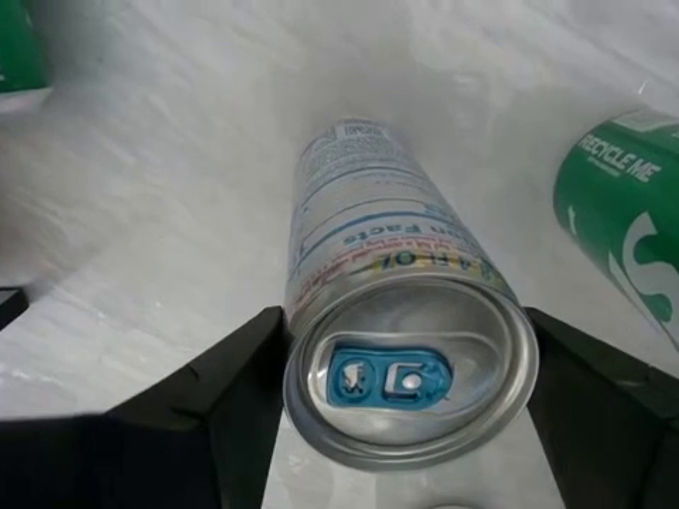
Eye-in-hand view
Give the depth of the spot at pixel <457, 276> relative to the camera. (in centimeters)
Estimated at 8.2 centimeters.
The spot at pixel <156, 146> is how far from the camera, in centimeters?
Roughly 21.3 centimeters.
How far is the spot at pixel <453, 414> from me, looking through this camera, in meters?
I'd say 0.094 meters.
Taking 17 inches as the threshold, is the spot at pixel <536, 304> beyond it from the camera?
no
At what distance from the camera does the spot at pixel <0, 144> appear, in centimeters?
The camera is 21.7 centimeters from the spot at pixel <0, 144>.
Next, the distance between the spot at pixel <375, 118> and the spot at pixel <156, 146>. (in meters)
My estimate is 0.101 meters.
